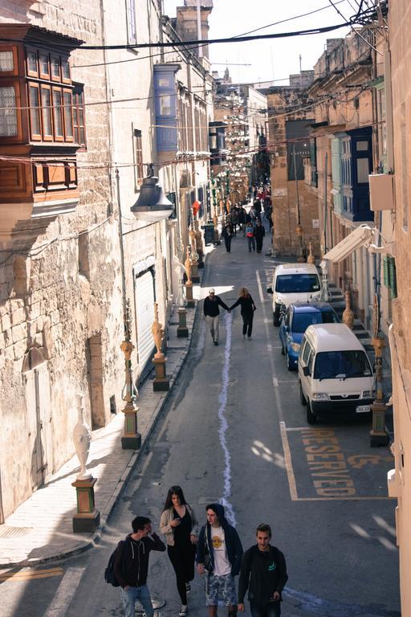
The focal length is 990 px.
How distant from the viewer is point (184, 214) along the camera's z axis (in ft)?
143

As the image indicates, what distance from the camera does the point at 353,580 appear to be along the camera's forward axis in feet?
40.7

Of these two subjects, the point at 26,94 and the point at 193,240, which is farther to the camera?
the point at 193,240

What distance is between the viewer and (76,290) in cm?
1912

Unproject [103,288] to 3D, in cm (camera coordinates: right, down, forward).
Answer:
(-216, -44, 2103)

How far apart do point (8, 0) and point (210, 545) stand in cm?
910

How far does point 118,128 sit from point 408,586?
53.8 ft

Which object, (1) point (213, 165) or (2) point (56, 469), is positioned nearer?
(2) point (56, 469)

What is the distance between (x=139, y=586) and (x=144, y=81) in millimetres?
19925

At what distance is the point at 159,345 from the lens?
934 inches

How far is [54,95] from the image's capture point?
15344mm

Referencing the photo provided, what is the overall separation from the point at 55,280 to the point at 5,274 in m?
2.60

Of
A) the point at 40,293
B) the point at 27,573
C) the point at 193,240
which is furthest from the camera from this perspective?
the point at 193,240

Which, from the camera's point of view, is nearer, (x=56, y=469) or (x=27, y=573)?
(x=27, y=573)

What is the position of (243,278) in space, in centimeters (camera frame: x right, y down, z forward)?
(164, -129, 4247)

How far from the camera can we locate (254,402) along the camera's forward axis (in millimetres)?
22188

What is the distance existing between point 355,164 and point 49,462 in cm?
1332

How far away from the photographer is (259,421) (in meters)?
20.5

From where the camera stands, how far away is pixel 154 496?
53.1 feet

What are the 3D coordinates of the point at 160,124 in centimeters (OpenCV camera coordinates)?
(-141, -570, 3073)

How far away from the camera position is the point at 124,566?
10617 mm

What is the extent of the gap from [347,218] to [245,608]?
1797cm

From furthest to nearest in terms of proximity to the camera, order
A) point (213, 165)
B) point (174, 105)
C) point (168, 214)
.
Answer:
point (213, 165) → point (174, 105) → point (168, 214)
